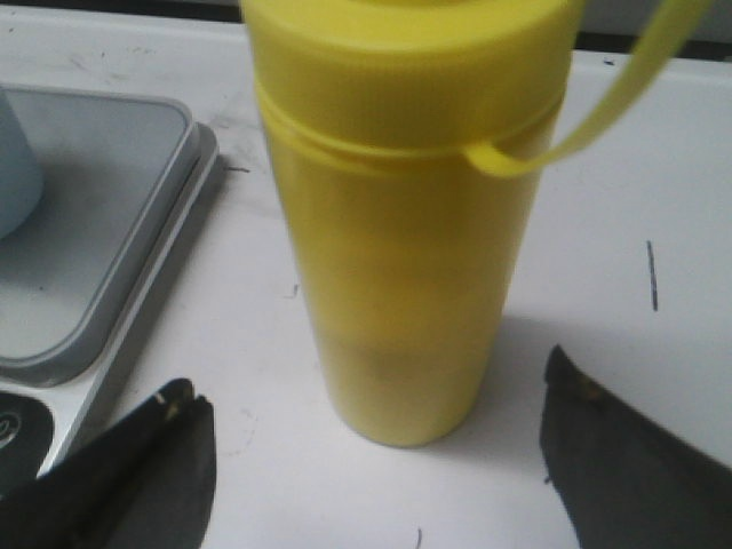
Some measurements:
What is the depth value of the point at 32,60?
approx. 0.368 meters

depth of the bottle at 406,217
approx. 0.107 meters

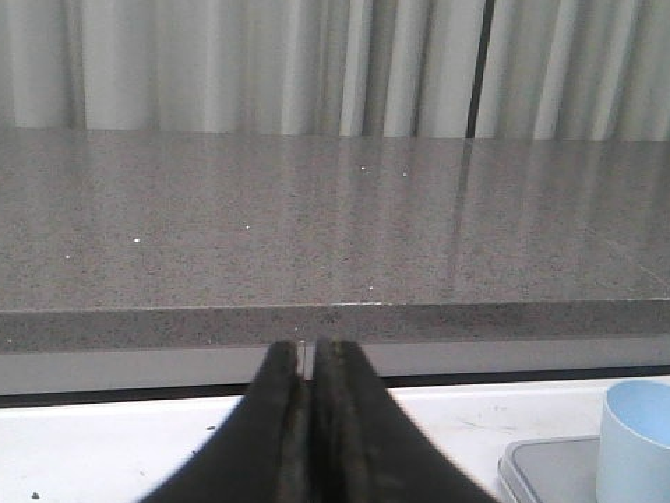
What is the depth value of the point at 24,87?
approx. 1.087 meters

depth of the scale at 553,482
approx. 0.515 meters

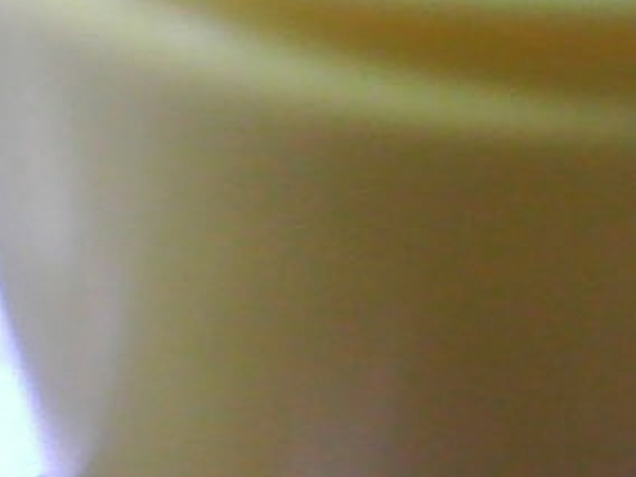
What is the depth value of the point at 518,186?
approx. 0.082 meters

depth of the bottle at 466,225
approx. 0.079 meters

